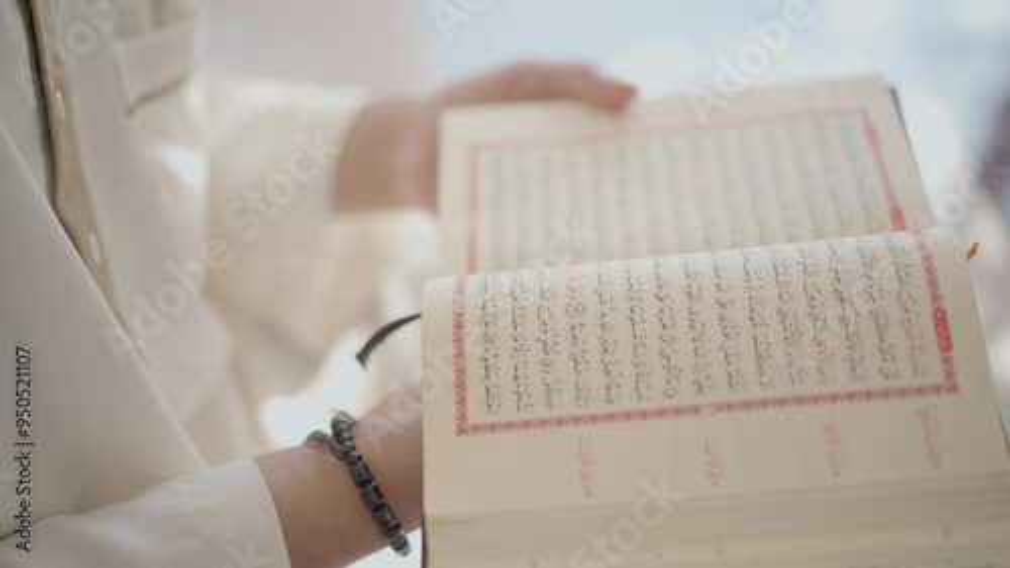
What's the distance to the beaded bracelet at pixel column 364, row 480 from the camera position (inches)? No need to be exact. Format: JSON
Answer: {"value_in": 22}
Tell me how long the book page at pixel column 673, row 176 is, end to end. I need it in inches. No need to be exact. Format: JSON
Answer: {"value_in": 8}
Along the viewing direction, how far away is the book page at pixel column 673, row 176 (inches)? No need to be exact. Format: JSON
Answer: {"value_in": 25}
